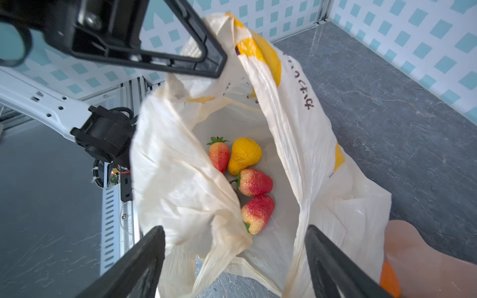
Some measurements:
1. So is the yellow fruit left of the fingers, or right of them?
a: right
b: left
a
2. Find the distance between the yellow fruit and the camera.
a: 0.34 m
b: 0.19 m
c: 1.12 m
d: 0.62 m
a
